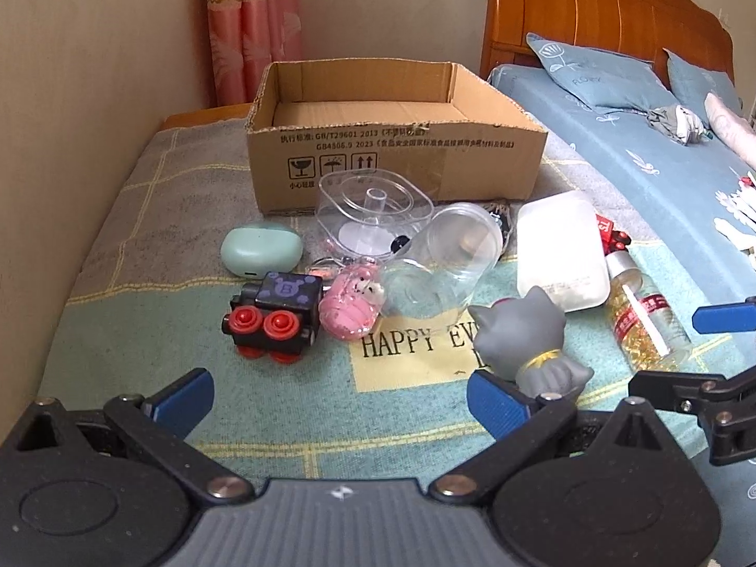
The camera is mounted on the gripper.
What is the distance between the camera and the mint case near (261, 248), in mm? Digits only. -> 266
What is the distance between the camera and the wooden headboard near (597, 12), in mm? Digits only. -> 1038
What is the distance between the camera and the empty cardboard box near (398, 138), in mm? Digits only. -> 283
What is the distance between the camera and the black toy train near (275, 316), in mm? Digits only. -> 214
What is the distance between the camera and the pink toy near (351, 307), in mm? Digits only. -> 224
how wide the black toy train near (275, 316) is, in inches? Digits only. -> 2.1
